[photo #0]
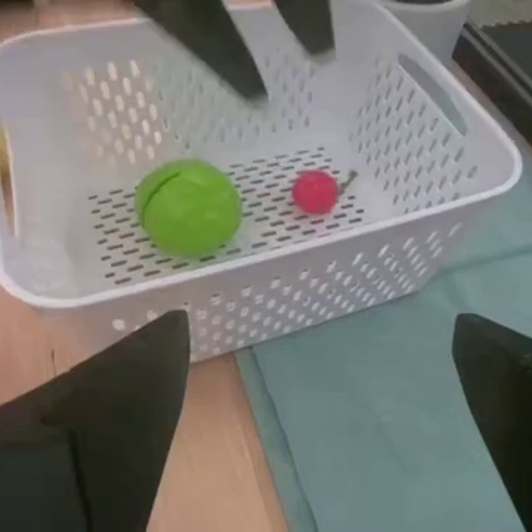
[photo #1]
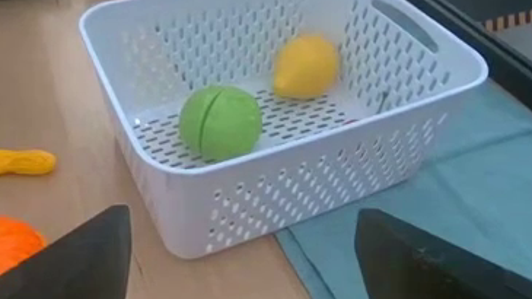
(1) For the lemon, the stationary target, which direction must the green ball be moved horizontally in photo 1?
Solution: Right.
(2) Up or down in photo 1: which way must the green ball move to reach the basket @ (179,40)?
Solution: Up.
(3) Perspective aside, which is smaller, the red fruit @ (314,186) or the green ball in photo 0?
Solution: The red fruit.
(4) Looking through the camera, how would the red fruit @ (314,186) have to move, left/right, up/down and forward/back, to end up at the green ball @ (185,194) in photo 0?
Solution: Left 62 mm, down 9 mm and back 39 mm.
